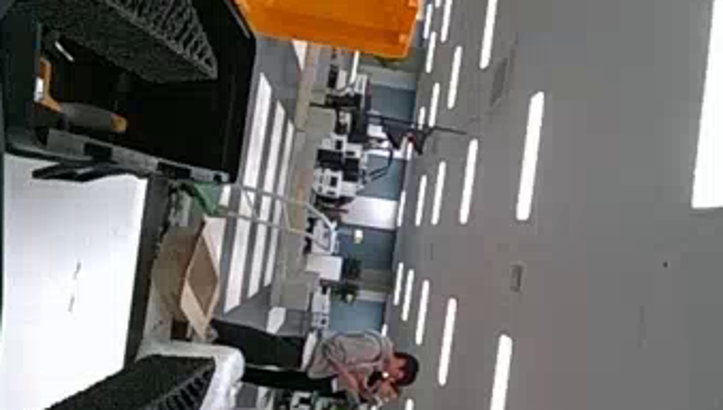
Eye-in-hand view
<question>Between point (510, 193) and point (523, 20), how far is it (cm)?</question>
<answer>The distance is about 216 centimetres.</answer>
<question>How far is point (707, 90) from where the picture was taken (cm)?</question>
<answer>Its depth is about 218 centimetres.</answer>
<question>Distance of point (510, 193) from the lens (cm)?</question>
<answer>509 centimetres, roughly.</answer>
<question>Depth of point (653, 129) from the viewer (cm)?</question>
<answer>I'd say 266 centimetres.</answer>
<question>Tell me how far into the scene point (581, 80) sits, measured from the camera. In cm, please.</question>
<answer>Roughly 379 centimetres.</answer>
<question>Please verify whether the lens is less than 700 centimetres from point (523, 20).</question>
<answer>Yes.</answer>
